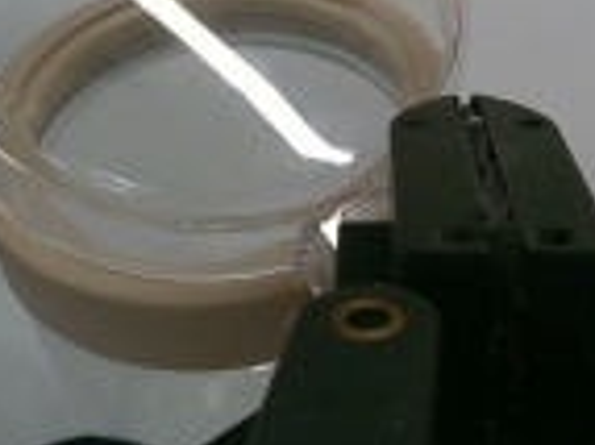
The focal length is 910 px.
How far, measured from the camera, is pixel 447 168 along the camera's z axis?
0.302ft

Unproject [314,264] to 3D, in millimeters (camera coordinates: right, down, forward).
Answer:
(2, 4, 102)

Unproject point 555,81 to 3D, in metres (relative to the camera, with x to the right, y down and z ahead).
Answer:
(0.085, -0.046, 0.287)

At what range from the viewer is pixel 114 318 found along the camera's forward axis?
0.113 metres

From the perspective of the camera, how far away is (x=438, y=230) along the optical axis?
8.1 centimetres

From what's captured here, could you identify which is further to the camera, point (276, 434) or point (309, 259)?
point (309, 259)

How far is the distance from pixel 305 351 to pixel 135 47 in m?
0.110

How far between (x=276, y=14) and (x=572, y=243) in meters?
0.101

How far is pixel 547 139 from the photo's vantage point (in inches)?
3.94

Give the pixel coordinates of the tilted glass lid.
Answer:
(193, 14)

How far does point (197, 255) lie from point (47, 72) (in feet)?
0.205

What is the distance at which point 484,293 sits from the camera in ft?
0.257

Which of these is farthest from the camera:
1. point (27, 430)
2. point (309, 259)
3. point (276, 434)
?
point (27, 430)

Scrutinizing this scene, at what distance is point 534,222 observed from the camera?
81 mm

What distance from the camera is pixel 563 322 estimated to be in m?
0.078

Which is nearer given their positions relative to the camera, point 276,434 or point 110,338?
point 276,434

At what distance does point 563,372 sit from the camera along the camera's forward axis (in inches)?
3.12

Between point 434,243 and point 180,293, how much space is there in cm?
3.9
